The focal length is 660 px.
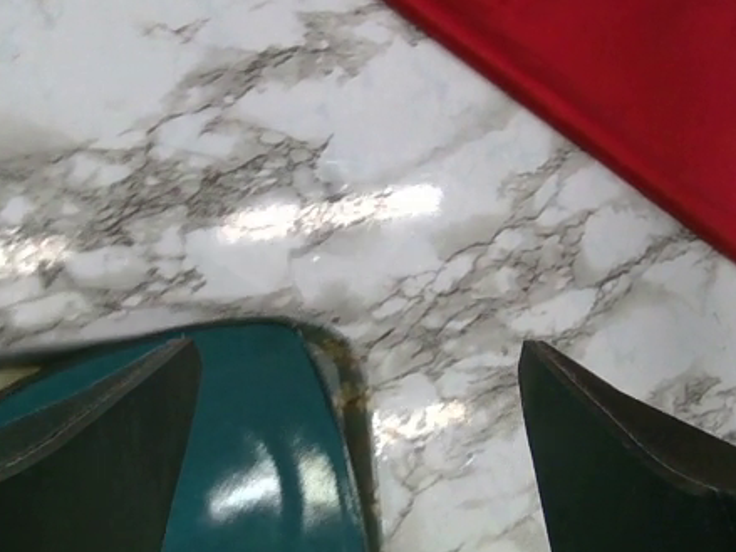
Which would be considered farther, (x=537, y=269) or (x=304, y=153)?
(x=537, y=269)

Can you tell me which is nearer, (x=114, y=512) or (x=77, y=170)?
(x=114, y=512)

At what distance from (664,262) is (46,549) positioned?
482 mm

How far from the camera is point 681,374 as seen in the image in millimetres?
492

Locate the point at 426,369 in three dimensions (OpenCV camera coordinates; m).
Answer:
(0.036, 0.058, 0.406)

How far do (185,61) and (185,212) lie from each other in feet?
0.263

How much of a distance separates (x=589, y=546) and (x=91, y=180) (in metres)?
0.301

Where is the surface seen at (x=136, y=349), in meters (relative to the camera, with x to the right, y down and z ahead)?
(-0.109, 0.035, 0.313)

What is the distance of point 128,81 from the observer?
337 millimetres

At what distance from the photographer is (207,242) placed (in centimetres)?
35.3

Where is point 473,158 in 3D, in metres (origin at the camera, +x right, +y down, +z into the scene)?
(0.068, -0.075, 0.419)

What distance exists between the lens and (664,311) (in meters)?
0.485

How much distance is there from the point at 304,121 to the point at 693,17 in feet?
1.093

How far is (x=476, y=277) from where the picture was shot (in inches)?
16.52

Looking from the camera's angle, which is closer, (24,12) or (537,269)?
(24,12)

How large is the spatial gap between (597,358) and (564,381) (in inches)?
14.56

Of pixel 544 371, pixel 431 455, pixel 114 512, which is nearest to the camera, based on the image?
pixel 114 512

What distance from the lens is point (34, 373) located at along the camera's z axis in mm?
305

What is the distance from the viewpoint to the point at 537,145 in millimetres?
438

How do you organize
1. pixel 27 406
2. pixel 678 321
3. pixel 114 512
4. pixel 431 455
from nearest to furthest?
pixel 114 512 → pixel 27 406 → pixel 431 455 → pixel 678 321

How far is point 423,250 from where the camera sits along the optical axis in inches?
15.93

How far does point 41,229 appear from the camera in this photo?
32.2 cm

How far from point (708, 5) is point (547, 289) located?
272mm
